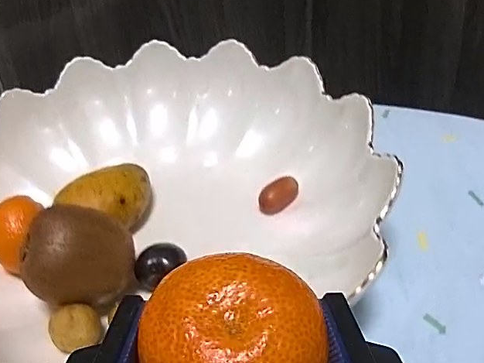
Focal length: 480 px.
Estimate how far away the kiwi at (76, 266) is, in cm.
24.2
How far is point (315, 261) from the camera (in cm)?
26.0
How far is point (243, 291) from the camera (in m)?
0.099
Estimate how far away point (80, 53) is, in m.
0.535
